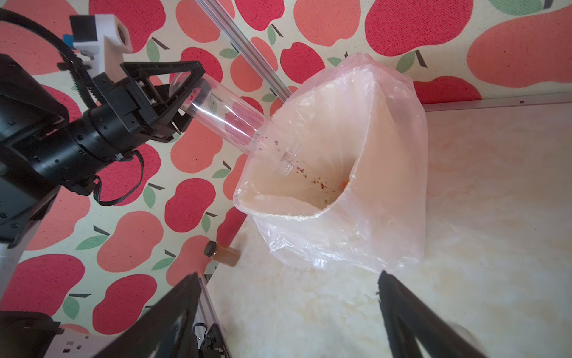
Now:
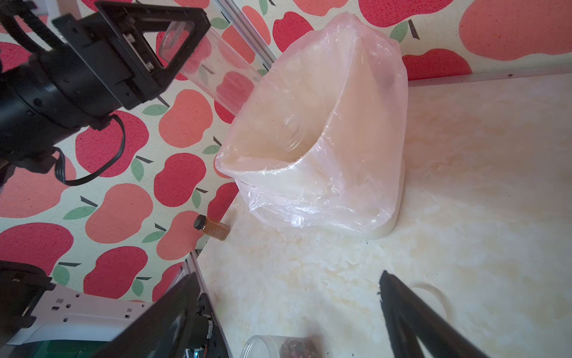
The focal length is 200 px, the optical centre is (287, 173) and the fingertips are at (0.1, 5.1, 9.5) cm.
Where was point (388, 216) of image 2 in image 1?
[415, 261]
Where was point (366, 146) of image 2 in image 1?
[390, 190]
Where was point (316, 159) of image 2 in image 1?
[342, 207]
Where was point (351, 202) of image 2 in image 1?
[379, 249]
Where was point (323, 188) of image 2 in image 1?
[348, 234]
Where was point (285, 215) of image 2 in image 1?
[307, 256]
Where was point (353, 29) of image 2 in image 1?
[370, 72]
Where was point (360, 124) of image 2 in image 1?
[383, 169]
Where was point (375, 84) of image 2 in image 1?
[394, 126]
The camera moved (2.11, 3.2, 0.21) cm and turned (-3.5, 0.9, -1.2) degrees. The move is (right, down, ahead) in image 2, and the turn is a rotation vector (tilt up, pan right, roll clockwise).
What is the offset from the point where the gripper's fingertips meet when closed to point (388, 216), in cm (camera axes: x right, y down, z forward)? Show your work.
Match in image 1: (415, 261)
Lens distortion: small, but non-square pixels can throw off triangulation
Depth ~ 20.7 cm
Right of the camera ~ 10.4 cm
Down from the camera ~ 4.2 cm
Offset = (right, down, depth) - fingertips = (10.4, 4.2, 20.7) - (0.1, 5.1, 9.5) = (10.3, -0.9, 11.2) cm
If I closed now, would that point be between the fingertips? no
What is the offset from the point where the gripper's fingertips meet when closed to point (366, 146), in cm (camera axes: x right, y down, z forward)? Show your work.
Match in image 1: (390, 190)
Lens distortion: small, but non-square pixels can throw off triangulation
Depth ~ 20.8 cm
Right of the camera ~ 8.2 cm
Down from the camera ~ -2.5 cm
Offset = (right, down, depth) - fingertips = (8.2, -2.5, 20.8) - (0.1, 5.1, 9.5) = (8.1, -7.6, 11.3) cm
If I closed now, would that point be between the fingertips? no
